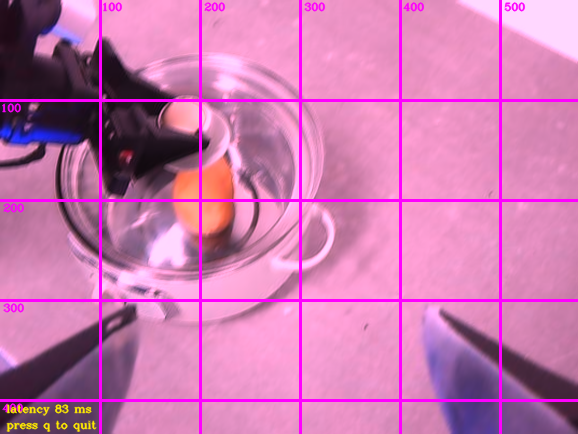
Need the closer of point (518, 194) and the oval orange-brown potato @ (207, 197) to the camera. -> the oval orange-brown potato @ (207, 197)
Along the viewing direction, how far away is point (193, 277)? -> 40.1cm
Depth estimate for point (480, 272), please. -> 55.8cm
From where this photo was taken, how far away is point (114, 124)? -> 35.9cm
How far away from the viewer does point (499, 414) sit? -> 9.4cm
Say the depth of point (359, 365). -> 50.4cm
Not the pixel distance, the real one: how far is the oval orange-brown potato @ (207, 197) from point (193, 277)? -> 10.0cm
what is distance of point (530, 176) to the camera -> 62.1cm
